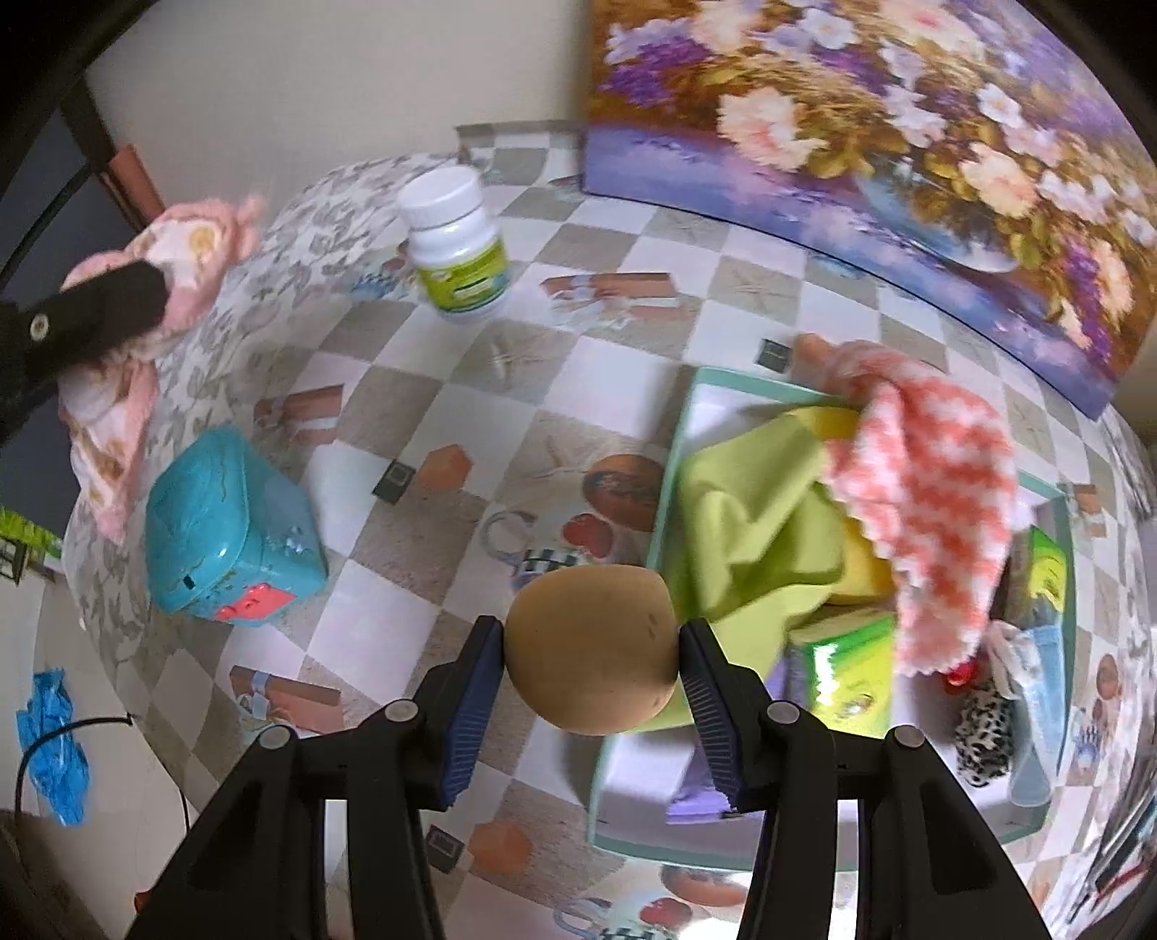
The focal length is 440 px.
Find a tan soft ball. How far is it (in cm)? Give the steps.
Location: (592, 634)
Edges: (505, 650), (677, 650)
Size in the image = 677 - 505 = 172 px
Real size ≈ 4.5 cm
Distance = focal length × real size / size in the image = 440 × 4.5 / 172 = 11.5 cm
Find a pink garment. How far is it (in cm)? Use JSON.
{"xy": [925, 471], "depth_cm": 16.2}
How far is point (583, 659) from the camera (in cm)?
10.5
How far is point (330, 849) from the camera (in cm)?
16.1
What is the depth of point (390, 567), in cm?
22.0
